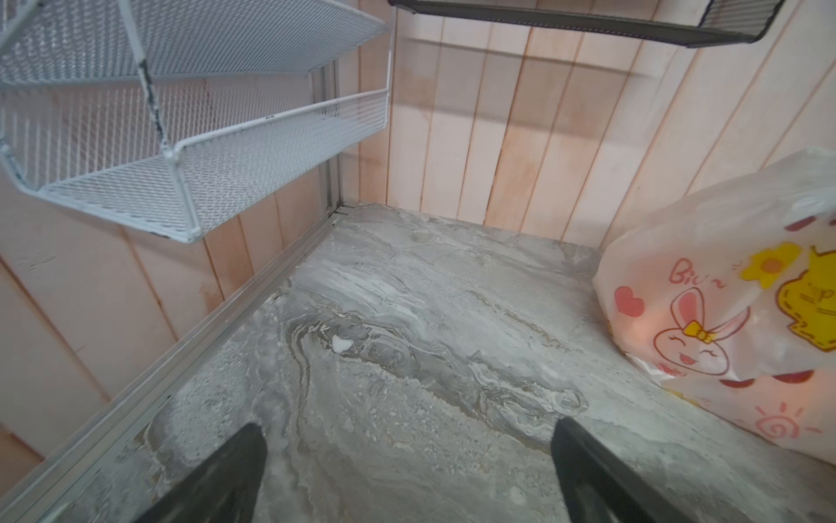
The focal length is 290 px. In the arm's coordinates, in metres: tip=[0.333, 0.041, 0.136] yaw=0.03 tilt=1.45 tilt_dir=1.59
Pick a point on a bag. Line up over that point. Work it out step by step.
Bag: at (715, 284)
Going straight down, the gripper lands: below the image
Error right in the image ≈ 0.244 m
Error up in the image ≈ 0.132 m
Image right, in the arm's axes = (cos(yaw), sin(yaw)) = (cos(0.03), sin(0.03)) = (1.000, 0.030)
Image up, in the arm's axes = (-sin(yaw), cos(yaw)) = (-0.030, 1.000)
Move = error right * image right + error up * image up = 0.244 * (1.000, 0.030) + 0.132 * (-0.030, 1.000) = (0.240, 0.139) m
New position = tip + move = (0.333, 0.041) + (0.240, 0.139) = (0.573, 0.180) m
Length of the move = sqrt(0.240^2 + 0.139^2) = 0.277 m
Already lined up (within 0.02 m)? 0.277 >= 0.02, so no
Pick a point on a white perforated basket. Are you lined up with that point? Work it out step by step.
White perforated basket: at (184, 155)
Going straight down, the gripper lands: below the image
Error right in the image ≈ -0.108 m
Error up in the image ≈ 0.088 m
Image right, in the arm's axes = (cos(yaw), sin(yaw)) = (cos(0.03), sin(0.03)) = (1.000, 0.030)
Image up, in the arm's axes = (-sin(yaw), cos(yaw)) = (-0.030, 1.000)
Move = error right * image right + error up * image up = -0.108 * (1.000, 0.030) + 0.088 * (-0.030, 1.000) = (-0.111, 0.085) m
New position = tip + move = (0.333, 0.041) + (-0.111, 0.085) = (0.222, 0.126) m
Length of the move = sqrt((-0.111)^2 + 0.085^2) = 0.140 m
Lined up (within 0.02 m)? 0.140 >= 0.02, so no
